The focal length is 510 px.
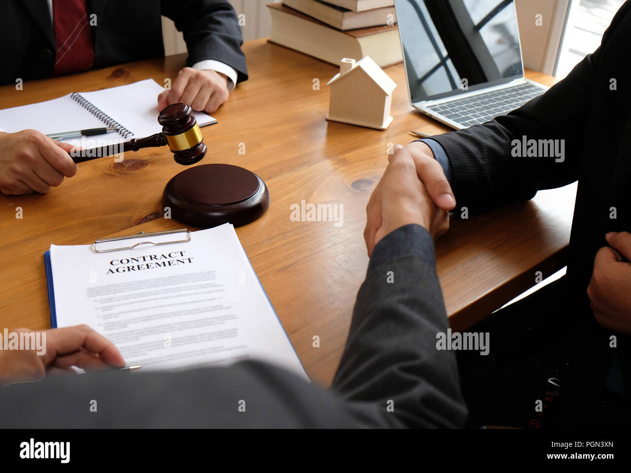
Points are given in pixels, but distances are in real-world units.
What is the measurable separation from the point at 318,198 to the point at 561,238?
1.48 ft

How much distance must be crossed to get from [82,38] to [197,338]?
3.97 feet

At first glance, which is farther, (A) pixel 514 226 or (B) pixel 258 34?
(B) pixel 258 34

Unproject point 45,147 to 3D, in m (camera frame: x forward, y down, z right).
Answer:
(0.92, -0.16, -0.48)

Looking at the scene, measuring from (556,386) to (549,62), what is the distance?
1149mm

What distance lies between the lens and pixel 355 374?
0.50m

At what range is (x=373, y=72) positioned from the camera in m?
1.24

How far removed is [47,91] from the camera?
134 centimetres

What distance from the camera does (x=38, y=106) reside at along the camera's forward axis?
1.25m

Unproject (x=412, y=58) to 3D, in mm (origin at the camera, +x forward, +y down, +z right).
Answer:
(1318, -461, 249)

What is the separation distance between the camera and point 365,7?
4.98 feet

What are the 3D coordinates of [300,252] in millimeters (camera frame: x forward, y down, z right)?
(841, 27, -24)

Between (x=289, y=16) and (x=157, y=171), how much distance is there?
906mm

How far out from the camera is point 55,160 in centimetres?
92

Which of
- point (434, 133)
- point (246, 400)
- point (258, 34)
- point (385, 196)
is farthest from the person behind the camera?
point (258, 34)

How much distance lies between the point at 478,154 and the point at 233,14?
3.38 ft

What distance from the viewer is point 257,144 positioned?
1.16 metres

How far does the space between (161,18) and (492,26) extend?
3.36ft

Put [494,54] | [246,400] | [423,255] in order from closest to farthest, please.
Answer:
1. [246,400]
2. [423,255]
3. [494,54]

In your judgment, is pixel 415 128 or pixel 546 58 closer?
pixel 415 128

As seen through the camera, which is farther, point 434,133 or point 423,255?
point 434,133

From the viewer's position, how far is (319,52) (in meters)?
1.65

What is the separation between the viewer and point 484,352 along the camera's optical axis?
3.57ft
